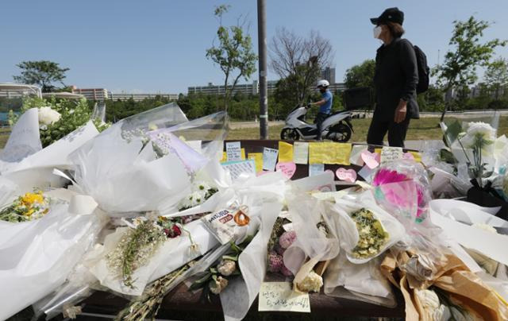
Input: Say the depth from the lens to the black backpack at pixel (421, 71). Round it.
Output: 3.0 m
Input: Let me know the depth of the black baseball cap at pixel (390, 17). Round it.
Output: 2.8 m
